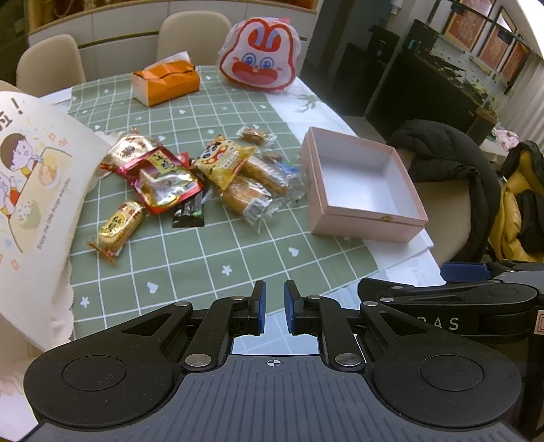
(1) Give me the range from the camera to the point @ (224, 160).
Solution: About 36.3 cm.
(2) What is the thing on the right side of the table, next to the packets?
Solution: An empty open box
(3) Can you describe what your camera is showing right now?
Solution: I'm looking down at a table with a checked cloth, where a cluster of colourful snack packets lies beside an empty open box, with my black gripper in the foreground.
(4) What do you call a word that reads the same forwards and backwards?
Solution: A palindrome
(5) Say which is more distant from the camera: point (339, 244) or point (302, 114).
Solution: Point (302, 114).
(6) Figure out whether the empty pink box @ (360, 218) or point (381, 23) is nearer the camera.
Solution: The empty pink box @ (360, 218).
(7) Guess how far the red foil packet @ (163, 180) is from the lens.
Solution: About 35.9 cm.
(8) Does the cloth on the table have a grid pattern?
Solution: Yes, the cloth is marked with a grid of lines.
